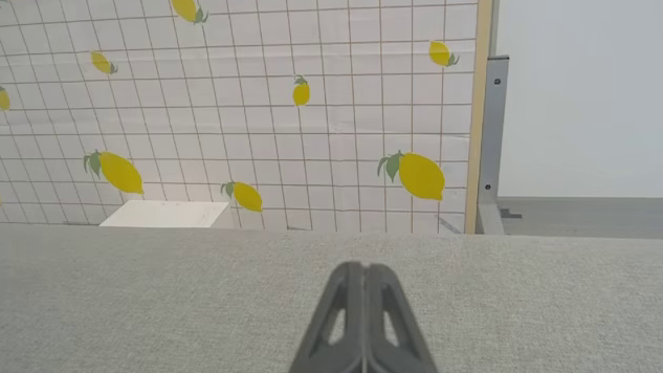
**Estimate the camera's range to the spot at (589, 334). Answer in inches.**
11.9

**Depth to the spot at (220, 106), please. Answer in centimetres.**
95.6

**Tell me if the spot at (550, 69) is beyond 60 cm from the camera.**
Yep

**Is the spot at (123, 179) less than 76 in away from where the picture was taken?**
Yep

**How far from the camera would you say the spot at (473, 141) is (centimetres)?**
89.5

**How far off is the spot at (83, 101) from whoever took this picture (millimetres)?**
1007

